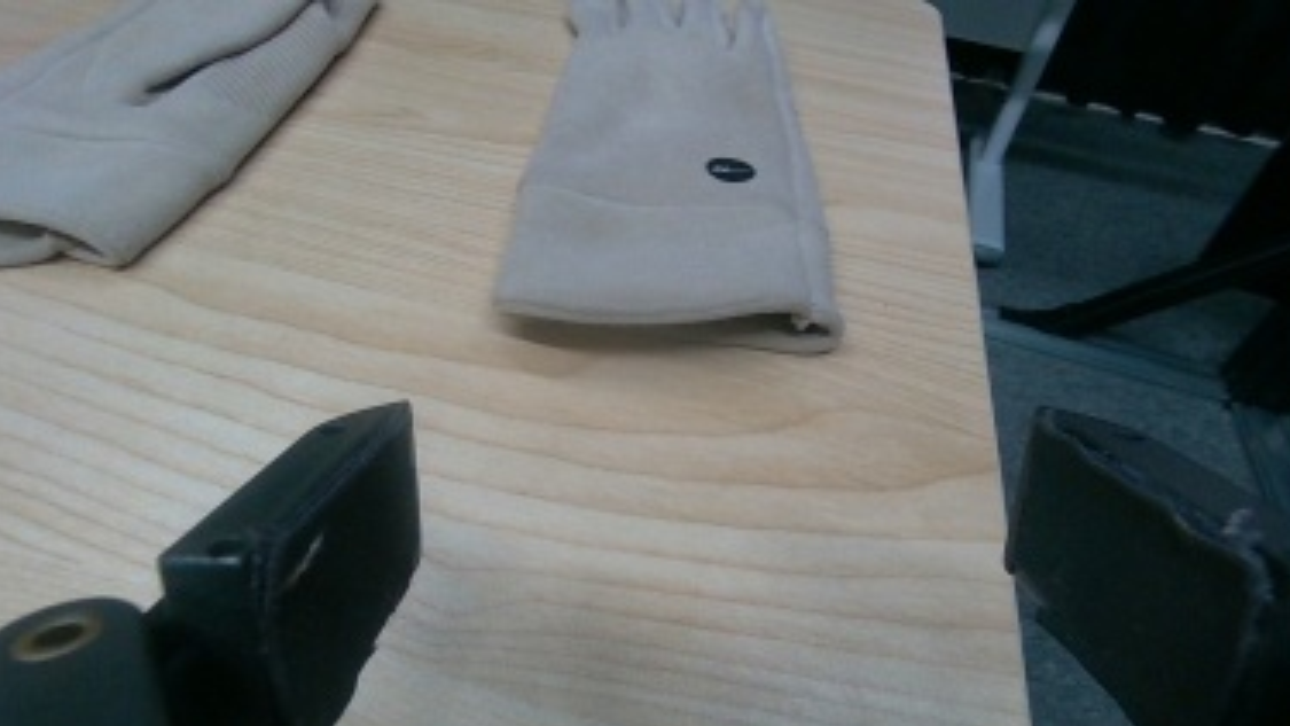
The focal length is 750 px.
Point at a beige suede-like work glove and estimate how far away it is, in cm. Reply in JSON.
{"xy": [669, 221], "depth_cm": 20.0}
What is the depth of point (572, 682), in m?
0.12
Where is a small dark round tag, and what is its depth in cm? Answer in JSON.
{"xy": [727, 170], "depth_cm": 22.2}
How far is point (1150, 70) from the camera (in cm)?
178.1
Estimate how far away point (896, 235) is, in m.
0.23
